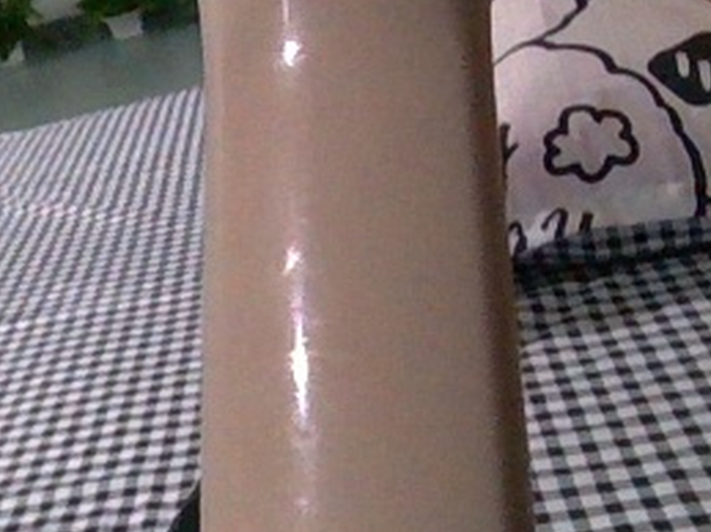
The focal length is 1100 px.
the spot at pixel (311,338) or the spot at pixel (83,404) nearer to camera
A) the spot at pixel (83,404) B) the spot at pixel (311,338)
B) the spot at pixel (311,338)
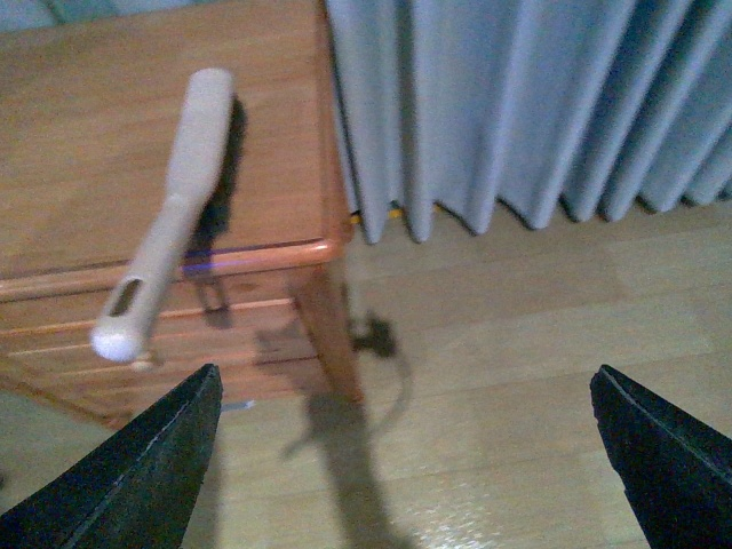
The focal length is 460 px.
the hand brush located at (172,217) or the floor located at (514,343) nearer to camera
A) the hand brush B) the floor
A) the hand brush
